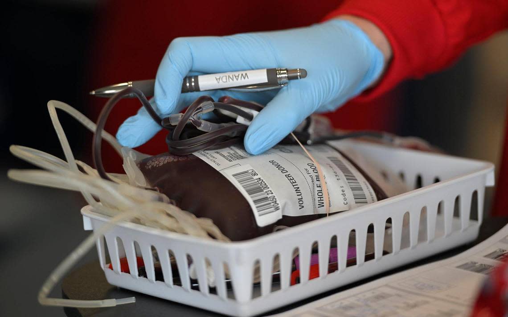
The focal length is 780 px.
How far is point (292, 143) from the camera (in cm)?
52.1
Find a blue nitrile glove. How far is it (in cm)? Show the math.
Position in the image: (285, 49)
Opposite edges: (120, 126), (382, 55)
Size in the image = √((382 − 120)² + (126 − 55)²) = 271 px
Physical size ≈ 18.3 cm
Depth = focal length × physical size ÷ size in the image = 780 × 18.3 ÷ 271 = 52.7 cm
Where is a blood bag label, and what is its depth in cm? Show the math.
Position in the image: (291, 181)
Opposite edges: (194, 153), (374, 193)
Size in the image = √((374 − 194)² + (193 − 153)²) = 184 px
Physical size ≈ 11.0 cm
Depth = focal length × physical size ÷ size in the image = 780 × 11.0 ÷ 184 = 46.6 cm
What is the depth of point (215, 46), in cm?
51.5
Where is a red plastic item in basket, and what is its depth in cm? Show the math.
Position in the image: (126, 264)
Opposite edges: (108, 266), (144, 262)
Size in the image = √((144 − 108)² + (266 − 262)²) = 36 px
Physical size ≈ 2.1 cm
Depth = focal length × physical size ÷ size in the image = 780 × 2.1 ÷ 36 = 45.5 cm
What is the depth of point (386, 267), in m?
0.463
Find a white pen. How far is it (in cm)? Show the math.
Position in the image: (218, 82)
Opposite edges: (90, 92), (306, 76)
Size in the image = √((306 − 90)² + (92 − 76)²) = 217 px
Physical size ≈ 13.7 cm
Depth = focal length × physical size ÷ size in the image = 780 × 13.7 ÷ 217 = 49.2 cm
